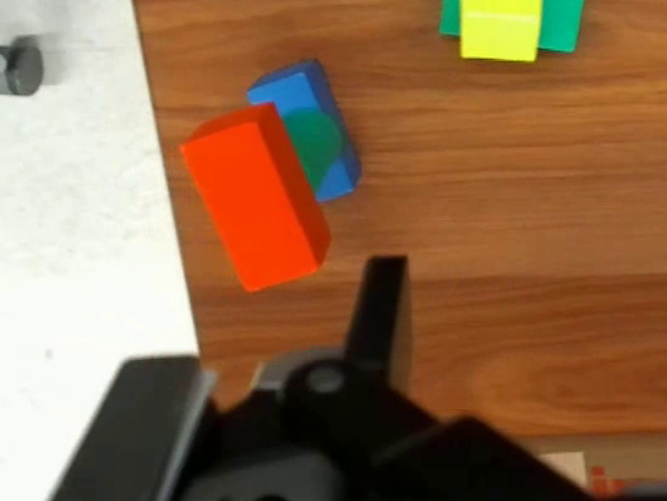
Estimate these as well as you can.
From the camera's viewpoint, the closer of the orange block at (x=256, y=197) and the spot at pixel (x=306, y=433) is the spot at pixel (x=306, y=433).
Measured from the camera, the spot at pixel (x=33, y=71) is 1227 mm away.
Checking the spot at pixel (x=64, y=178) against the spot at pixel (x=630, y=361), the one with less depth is the spot at pixel (x=630, y=361).
